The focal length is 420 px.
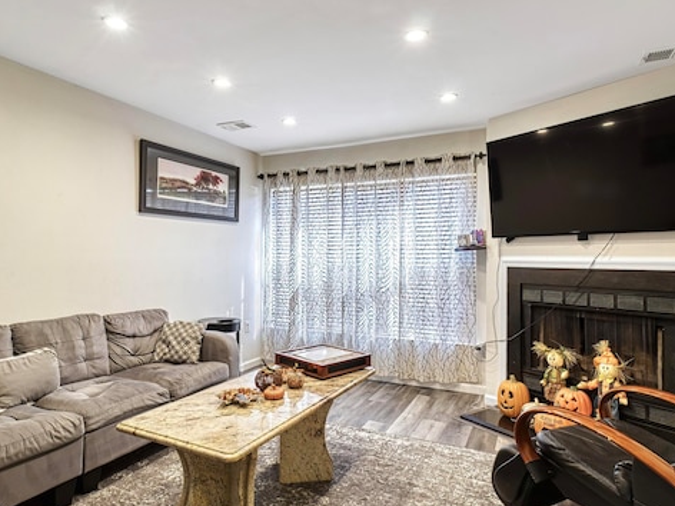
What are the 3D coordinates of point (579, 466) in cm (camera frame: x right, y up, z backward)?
(100, -89, -180)

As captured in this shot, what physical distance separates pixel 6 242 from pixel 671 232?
4437mm

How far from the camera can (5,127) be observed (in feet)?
8.79

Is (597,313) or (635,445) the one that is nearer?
(635,445)

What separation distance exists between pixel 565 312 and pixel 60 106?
166 inches

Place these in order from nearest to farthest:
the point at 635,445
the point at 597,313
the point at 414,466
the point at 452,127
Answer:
1. the point at 635,445
2. the point at 414,466
3. the point at 597,313
4. the point at 452,127

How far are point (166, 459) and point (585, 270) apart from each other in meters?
3.31

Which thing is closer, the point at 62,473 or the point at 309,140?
the point at 62,473

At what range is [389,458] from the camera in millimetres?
2809

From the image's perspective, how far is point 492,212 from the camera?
3794mm

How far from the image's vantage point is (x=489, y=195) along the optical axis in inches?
151

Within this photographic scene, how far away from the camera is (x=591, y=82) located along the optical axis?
316 centimetres

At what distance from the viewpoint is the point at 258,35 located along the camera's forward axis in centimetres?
245

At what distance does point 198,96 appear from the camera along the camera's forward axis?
11.0 ft

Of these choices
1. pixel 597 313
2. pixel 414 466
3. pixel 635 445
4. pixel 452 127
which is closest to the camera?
pixel 635 445

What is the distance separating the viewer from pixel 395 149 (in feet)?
15.1

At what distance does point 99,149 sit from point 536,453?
359 centimetres

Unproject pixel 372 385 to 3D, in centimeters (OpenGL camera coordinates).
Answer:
(36, -141, -450)

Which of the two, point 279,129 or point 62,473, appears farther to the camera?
point 279,129

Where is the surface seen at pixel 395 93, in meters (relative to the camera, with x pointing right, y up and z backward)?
(0.45, 1.25, -3.35)

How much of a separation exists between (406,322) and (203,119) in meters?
2.85

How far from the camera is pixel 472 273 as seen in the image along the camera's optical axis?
4.15 meters

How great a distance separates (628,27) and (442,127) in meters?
1.88
